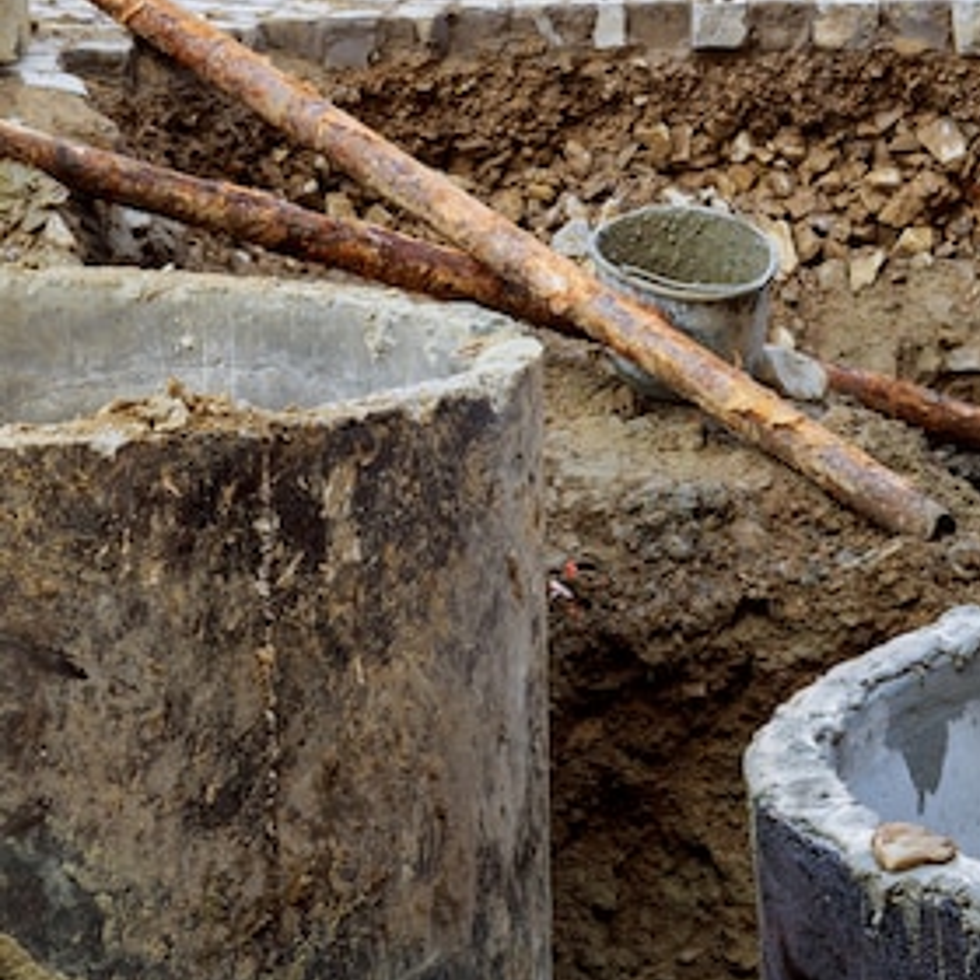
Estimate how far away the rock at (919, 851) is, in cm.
804.2
